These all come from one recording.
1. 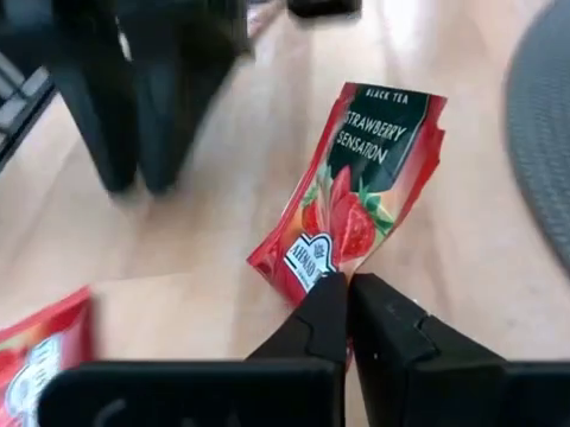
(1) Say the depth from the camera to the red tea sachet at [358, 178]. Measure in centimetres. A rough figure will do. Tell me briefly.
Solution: I'd estimate 12 centimetres.
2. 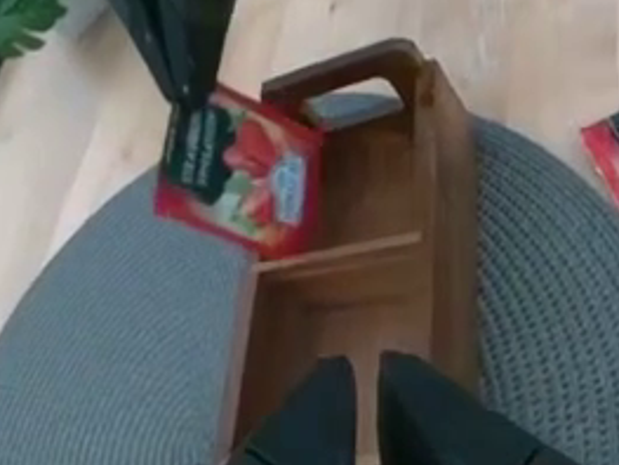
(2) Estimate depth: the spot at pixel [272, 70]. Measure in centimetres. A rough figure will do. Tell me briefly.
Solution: The spot at pixel [272, 70] sits about 44 centimetres away.
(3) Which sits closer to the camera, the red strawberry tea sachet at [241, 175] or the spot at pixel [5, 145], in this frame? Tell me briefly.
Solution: Closer: the red strawberry tea sachet at [241, 175]
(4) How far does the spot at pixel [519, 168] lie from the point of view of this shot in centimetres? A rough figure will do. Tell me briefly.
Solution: I'd say 31 centimetres.
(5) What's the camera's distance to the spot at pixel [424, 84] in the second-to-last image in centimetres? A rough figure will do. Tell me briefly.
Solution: Its depth is about 19 centimetres.
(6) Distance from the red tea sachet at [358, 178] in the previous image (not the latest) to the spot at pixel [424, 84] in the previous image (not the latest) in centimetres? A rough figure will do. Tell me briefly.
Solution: approx 10 centimetres
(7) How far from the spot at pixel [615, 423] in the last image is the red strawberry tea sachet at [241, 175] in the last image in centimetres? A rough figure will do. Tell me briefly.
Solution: It's about 16 centimetres.
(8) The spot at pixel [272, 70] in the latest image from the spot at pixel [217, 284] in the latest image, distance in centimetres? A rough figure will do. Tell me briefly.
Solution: I'd say 14 centimetres.
